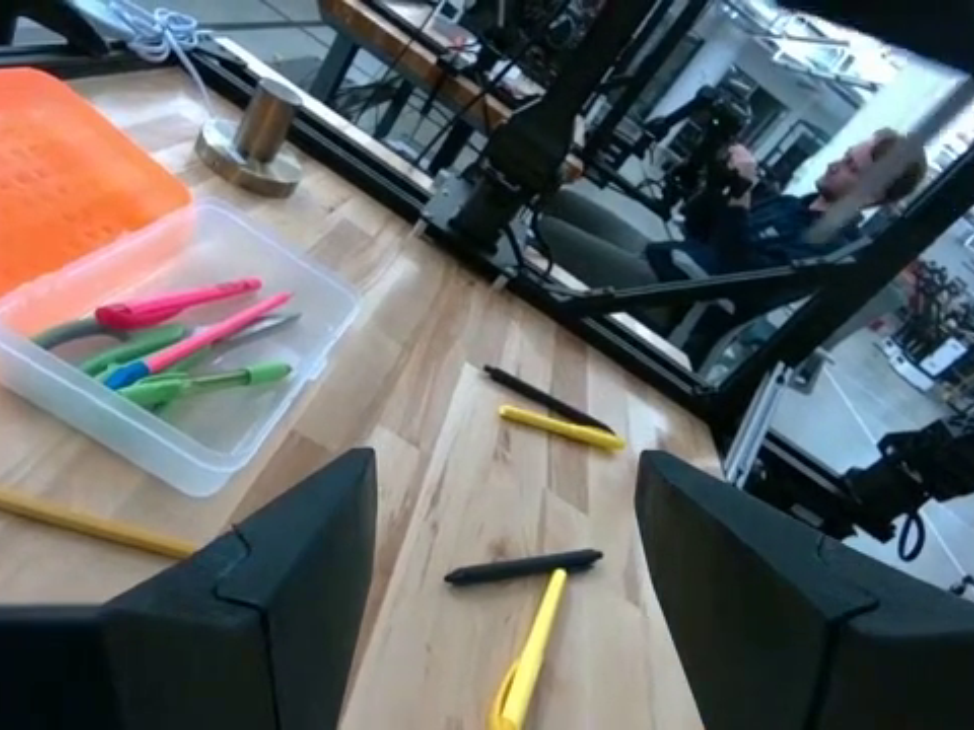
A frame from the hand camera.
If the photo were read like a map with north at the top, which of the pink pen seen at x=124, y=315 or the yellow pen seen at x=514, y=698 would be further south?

the yellow pen

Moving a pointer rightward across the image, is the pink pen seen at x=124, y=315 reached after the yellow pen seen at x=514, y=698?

no

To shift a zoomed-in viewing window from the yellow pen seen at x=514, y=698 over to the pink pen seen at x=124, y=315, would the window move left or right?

left

